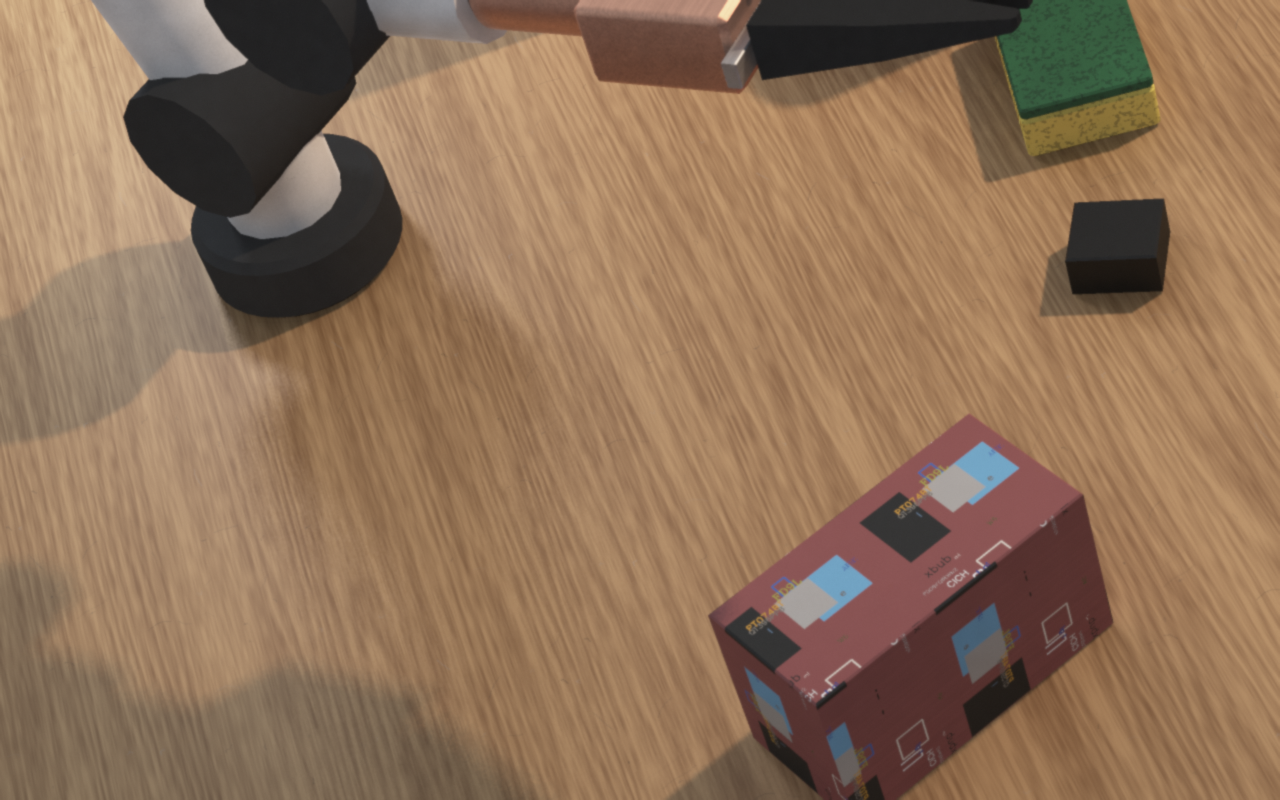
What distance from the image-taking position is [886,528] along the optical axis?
1.184 meters

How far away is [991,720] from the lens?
3.954ft

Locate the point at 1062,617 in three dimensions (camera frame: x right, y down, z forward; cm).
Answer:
(15.7, 8.1, 120.1)

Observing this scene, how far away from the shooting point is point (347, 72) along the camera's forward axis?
1.210 meters

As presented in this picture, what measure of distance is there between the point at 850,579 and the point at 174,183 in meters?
0.419

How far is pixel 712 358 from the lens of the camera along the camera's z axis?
4.521 ft

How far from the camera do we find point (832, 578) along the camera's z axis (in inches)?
46.21

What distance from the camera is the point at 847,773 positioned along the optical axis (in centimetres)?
116.6

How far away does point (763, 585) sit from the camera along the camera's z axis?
118.0 centimetres

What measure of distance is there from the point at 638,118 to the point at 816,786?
0.413 meters

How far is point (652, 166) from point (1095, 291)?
0.234 m

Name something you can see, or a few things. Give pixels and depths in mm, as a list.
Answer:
- block [1118,246]: 1332 mm

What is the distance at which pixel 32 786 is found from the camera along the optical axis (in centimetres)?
130.7

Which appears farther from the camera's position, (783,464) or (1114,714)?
(783,464)

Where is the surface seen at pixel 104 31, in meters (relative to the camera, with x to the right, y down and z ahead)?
(-0.275, -0.189, 1.655)

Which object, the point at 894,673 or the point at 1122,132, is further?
the point at 1122,132

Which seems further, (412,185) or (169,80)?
(412,185)

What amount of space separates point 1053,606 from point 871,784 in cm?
9.5
